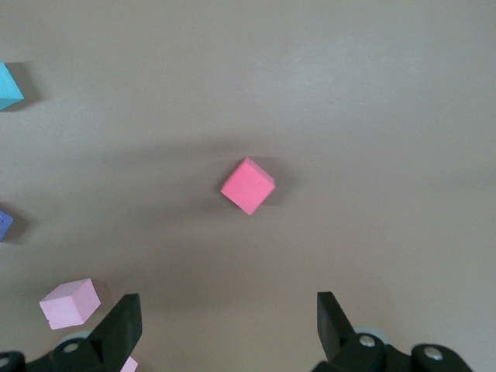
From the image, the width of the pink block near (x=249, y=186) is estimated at 62 millimetres.
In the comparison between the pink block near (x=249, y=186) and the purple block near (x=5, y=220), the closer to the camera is the pink block.
